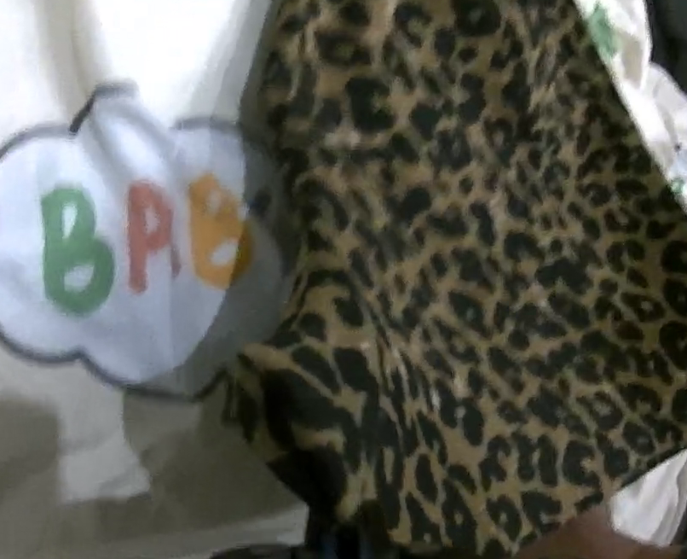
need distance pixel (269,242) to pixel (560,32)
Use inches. 10.2 in or so.
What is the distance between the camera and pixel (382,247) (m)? Close to 0.282 m.
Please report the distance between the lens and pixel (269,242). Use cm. That's 27.5 cm.
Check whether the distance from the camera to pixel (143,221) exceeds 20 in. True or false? False
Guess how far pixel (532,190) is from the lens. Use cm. 36.8 cm from the camera.
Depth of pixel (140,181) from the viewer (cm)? It's roughly 23.8 cm from the lens.
